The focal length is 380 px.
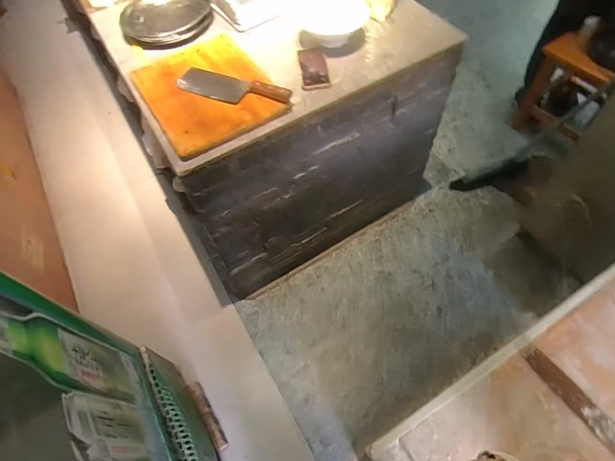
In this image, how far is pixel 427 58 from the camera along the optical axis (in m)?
1.07

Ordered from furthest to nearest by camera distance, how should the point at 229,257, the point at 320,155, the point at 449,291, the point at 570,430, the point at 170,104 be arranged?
the point at 449,291, the point at 229,257, the point at 320,155, the point at 170,104, the point at 570,430

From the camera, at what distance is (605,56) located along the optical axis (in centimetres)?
157.6

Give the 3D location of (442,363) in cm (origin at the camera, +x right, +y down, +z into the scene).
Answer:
(49.4, 48.9, 139.2)

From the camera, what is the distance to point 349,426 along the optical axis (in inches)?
50.22

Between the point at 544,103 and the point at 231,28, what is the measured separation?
183.1 centimetres

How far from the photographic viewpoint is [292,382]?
138.7cm

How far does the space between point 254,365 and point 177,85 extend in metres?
1.00

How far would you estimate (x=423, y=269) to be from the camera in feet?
5.18

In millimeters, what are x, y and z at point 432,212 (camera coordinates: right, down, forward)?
(567, -81, 1718)

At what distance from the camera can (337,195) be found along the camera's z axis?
1.37 m

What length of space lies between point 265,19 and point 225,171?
21.64 inches

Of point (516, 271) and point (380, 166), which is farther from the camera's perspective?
point (516, 271)

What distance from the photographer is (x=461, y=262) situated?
1.59m

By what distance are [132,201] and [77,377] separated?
1.29 metres

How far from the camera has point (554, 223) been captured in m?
1.39

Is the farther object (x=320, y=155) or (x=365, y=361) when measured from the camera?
(x=365, y=361)

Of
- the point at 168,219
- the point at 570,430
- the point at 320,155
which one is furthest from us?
the point at 168,219

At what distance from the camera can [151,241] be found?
1772 millimetres

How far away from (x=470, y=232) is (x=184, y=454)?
135.7 centimetres

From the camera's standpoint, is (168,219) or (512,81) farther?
(512,81)

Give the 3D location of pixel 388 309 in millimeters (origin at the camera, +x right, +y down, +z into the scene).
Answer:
(320, 313, 1506)

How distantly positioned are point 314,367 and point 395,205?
2.572ft
